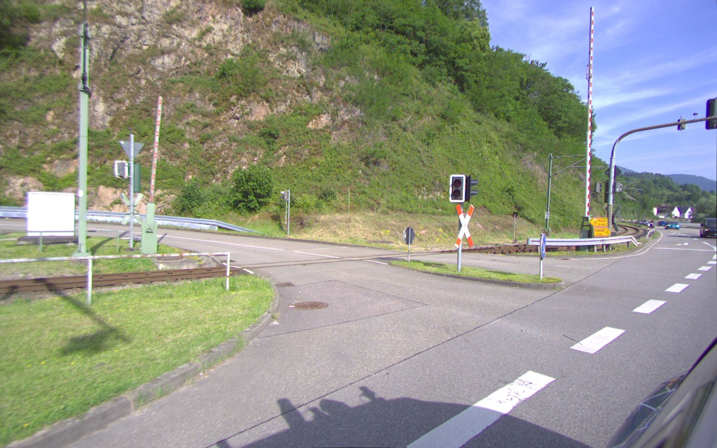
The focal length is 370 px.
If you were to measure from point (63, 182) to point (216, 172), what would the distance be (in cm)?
1177

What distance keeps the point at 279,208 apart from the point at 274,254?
11049mm

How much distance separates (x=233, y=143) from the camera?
33.0 m

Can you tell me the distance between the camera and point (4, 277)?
403 inches

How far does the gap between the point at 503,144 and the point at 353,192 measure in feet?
89.1

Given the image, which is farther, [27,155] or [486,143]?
[486,143]

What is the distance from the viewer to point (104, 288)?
8.86 metres

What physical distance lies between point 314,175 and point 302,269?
65.1ft

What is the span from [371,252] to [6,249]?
13365 millimetres

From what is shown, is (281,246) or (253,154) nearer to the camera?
(281,246)

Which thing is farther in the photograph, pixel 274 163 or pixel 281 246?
pixel 274 163

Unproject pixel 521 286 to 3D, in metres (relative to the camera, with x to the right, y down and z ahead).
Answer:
(3.89, 1.49, 8.61)

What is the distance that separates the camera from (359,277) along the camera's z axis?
393 inches

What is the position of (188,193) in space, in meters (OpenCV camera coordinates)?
(-12.11, -1.87, 27.23)

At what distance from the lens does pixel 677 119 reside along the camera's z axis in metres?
17.3

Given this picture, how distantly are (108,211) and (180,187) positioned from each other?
491 centimetres

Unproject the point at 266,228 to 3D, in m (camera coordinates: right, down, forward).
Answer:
(-5.63, 0.55, 24.06)

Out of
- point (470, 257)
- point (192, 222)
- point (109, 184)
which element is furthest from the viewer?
point (109, 184)

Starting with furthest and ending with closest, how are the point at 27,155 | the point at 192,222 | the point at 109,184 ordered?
the point at 27,155 > the point at 109,184 > the point at 192,222

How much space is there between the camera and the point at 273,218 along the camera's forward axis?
25.4m

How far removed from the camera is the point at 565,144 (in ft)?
197

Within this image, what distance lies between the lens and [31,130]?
3132 centimetres

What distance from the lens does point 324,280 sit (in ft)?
31.9
